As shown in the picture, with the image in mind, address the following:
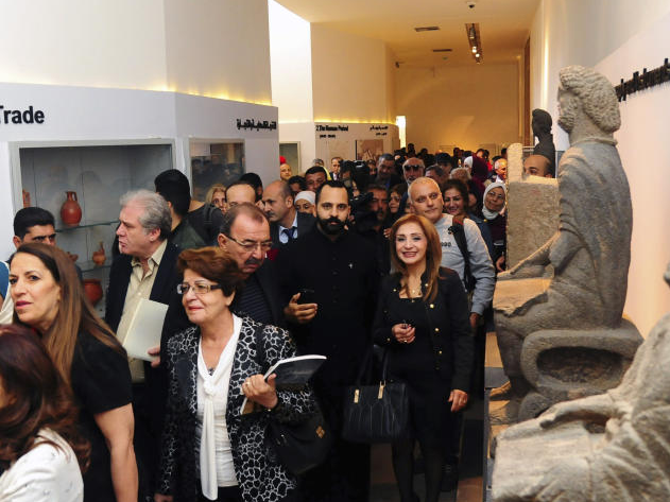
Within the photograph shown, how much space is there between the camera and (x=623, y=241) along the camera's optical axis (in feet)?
12.5

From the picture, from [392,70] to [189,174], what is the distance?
1988 cm

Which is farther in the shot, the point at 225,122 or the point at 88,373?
the point at 225,122

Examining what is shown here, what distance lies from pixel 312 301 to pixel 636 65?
2.46 metres

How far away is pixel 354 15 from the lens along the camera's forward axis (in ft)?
60.8

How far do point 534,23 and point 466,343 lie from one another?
56.7 feet

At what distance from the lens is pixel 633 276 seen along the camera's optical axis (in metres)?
5.53

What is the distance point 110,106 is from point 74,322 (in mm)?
4160

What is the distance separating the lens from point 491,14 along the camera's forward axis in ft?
66.3

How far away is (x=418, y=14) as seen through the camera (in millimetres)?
19541

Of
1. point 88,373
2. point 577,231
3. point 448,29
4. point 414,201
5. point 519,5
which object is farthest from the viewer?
point 448,29

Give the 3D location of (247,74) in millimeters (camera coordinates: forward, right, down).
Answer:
(10515, -1050, -2118)

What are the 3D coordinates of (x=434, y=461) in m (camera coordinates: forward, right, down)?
(4.97, 0.57, 1.20)

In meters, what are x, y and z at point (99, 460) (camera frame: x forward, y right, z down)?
(2.92, -0.80, 0.71)

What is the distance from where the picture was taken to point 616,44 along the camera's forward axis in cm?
666

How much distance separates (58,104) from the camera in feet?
20.5

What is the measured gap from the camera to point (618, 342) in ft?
12.7

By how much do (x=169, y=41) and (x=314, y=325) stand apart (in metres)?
3.83

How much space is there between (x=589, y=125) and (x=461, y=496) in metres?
2.62

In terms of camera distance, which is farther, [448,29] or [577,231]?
[448,29]

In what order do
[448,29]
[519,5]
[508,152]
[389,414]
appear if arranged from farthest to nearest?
[448,29]
[519,5]
[508,152]
[389,414]

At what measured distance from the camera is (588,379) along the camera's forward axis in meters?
4.06

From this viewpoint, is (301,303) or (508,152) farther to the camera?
(508,152)
